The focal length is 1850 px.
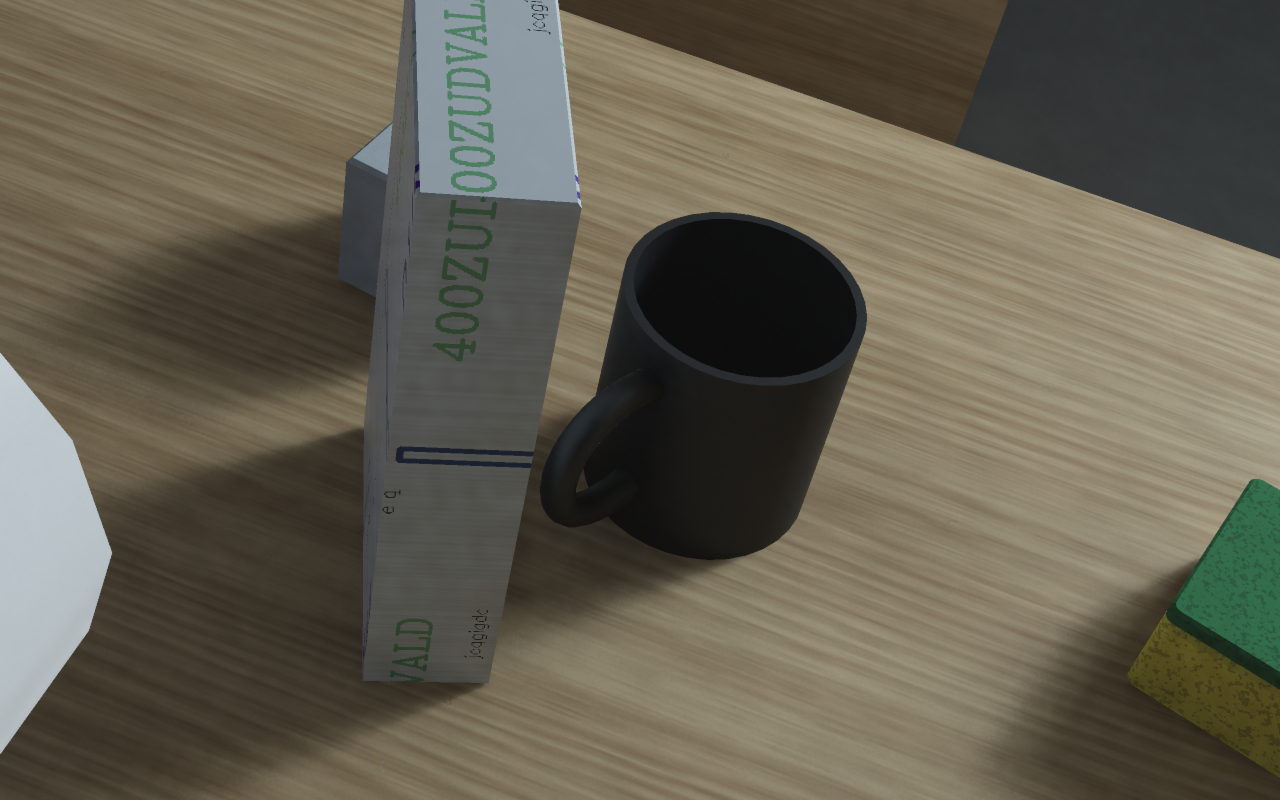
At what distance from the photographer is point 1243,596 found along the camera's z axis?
52.5 centimetres

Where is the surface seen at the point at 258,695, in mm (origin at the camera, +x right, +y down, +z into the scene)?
(-101, 79, 491)

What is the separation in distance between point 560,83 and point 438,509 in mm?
109

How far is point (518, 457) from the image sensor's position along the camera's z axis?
1.437ft

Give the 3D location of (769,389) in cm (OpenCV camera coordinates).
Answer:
(3.5, -0.3, 49.7)

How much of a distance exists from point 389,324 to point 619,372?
92 mm

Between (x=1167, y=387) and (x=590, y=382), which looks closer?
(x=590, y=382)

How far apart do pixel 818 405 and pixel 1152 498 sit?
0.148m

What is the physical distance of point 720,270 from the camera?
0.556 meters

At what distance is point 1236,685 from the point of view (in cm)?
51.9

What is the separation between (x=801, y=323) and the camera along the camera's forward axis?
55.7cm

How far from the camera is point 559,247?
0.390m

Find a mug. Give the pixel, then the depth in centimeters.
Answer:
(696, 420), 50.8 centimeters

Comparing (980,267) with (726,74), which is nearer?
(980,267)

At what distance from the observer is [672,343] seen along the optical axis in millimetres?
575

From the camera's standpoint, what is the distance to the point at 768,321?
56.5cm

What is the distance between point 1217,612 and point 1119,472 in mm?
93

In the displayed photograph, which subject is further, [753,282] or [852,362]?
[753,282]
